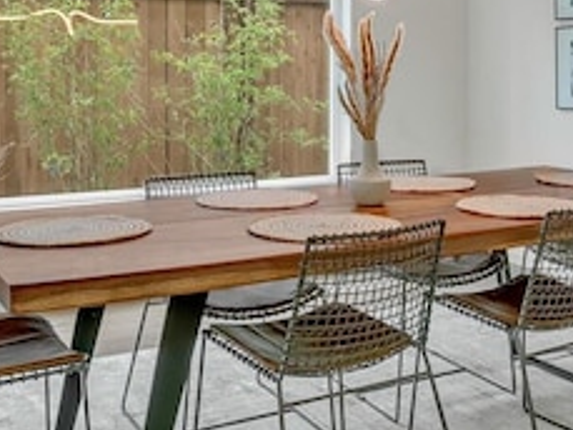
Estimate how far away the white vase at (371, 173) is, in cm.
290.8
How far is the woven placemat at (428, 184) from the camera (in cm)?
321.5
